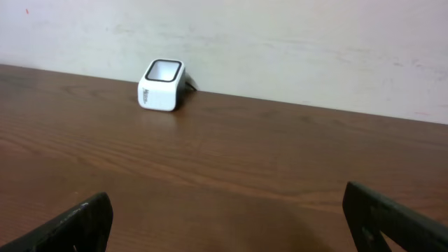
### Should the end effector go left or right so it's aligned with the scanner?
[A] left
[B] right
A

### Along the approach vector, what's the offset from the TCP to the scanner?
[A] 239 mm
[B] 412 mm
B

